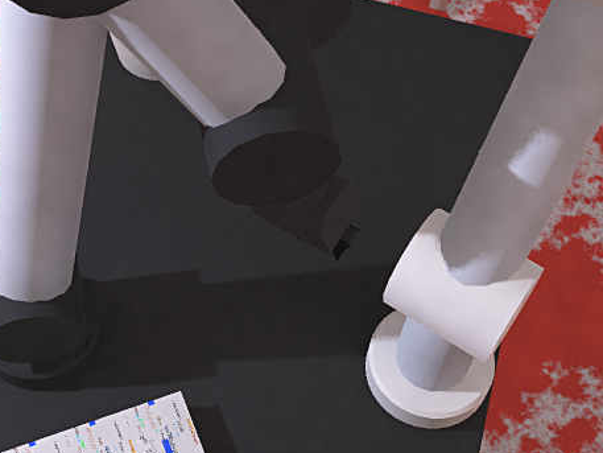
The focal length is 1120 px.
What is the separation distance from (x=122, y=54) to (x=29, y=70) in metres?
0.56

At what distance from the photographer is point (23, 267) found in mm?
952

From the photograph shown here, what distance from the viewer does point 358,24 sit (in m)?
1.38

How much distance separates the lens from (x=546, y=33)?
2.661 ft

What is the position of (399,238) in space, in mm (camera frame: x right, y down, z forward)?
(106, 13, 1227)

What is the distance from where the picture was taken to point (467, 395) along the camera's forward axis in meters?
1.10

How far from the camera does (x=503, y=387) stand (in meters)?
1.93

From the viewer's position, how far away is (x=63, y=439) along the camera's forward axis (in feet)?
3.43

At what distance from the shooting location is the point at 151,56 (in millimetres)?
734

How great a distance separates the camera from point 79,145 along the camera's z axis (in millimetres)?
832

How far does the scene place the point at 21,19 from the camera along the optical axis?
0.71 metres

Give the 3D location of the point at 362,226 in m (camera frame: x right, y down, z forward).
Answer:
(0.066, 0.000, 1.232)

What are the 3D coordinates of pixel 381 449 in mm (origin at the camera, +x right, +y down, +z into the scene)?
(79, 219, 1100)
